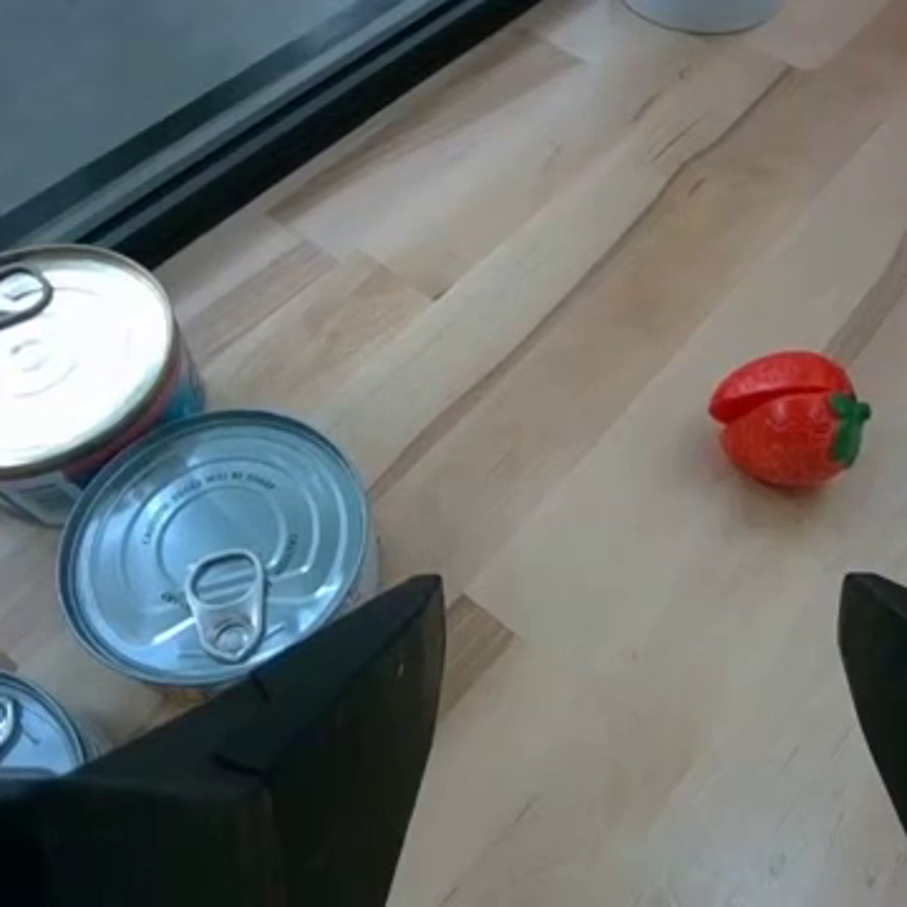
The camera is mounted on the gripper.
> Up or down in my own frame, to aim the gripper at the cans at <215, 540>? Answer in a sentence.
It's down.
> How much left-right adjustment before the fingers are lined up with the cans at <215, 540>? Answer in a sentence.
It comes to 11.3 cm left.
